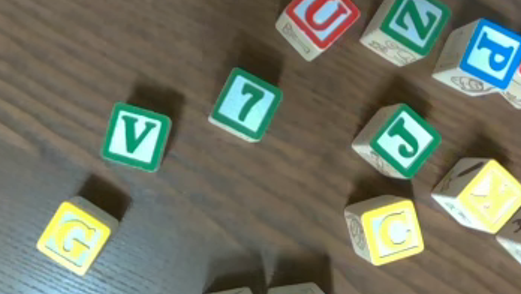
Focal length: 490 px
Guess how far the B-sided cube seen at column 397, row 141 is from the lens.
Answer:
25.9 centimeters.
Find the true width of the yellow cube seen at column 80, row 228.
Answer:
3.0 centimeters.
